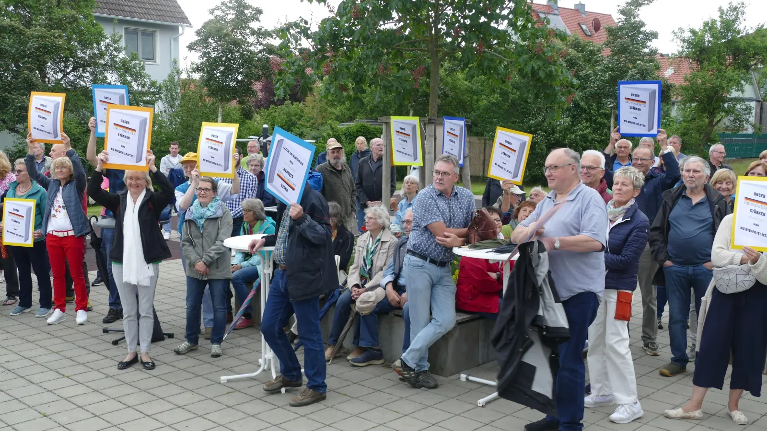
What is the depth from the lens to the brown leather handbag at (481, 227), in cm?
586.3
